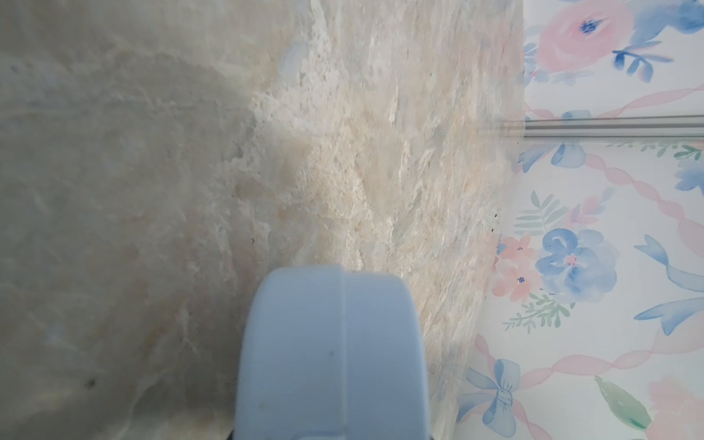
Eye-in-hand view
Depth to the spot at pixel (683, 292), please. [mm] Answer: 596 mm
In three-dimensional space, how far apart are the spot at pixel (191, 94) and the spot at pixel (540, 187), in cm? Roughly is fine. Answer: 84 cm
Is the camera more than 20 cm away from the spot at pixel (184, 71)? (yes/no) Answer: no
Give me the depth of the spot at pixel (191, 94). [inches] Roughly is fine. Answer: 3 in
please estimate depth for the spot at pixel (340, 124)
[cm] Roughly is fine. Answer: 15 cm
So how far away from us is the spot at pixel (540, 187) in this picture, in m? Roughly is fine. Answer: 0.76 m
